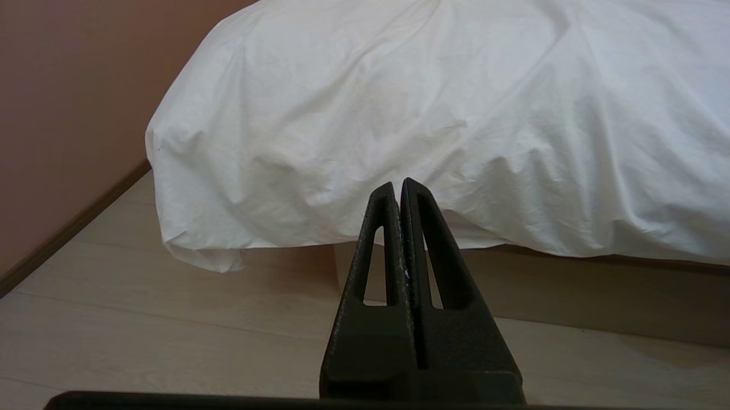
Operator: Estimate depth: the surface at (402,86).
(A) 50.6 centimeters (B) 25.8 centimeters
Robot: (A)
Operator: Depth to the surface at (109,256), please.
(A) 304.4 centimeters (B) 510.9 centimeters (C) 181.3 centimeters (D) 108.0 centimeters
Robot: (D)
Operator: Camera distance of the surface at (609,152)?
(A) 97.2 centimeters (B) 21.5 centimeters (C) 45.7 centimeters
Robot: (C)
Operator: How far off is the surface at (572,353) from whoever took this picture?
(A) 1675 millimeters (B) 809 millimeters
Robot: (B)
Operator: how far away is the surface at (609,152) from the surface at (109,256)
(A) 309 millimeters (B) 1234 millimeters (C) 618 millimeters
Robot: (B)
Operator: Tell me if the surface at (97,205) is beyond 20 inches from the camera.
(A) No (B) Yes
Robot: (B)
